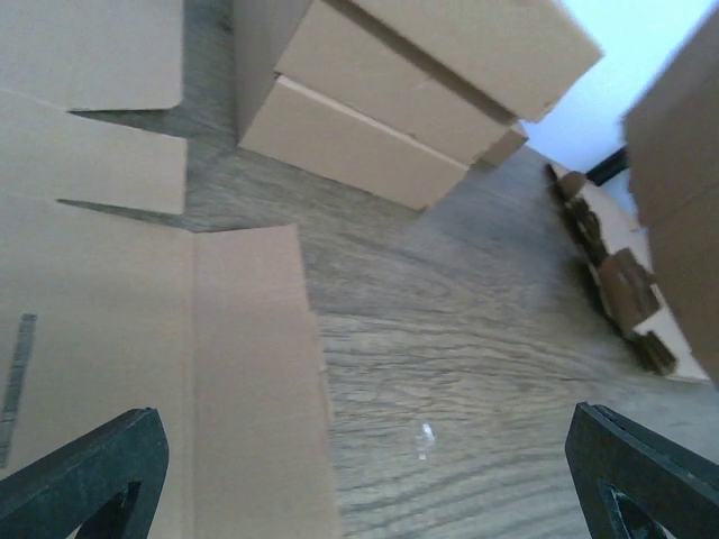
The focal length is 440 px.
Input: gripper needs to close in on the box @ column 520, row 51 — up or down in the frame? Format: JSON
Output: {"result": "up"}
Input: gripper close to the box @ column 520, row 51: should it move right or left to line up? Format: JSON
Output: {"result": "right"}
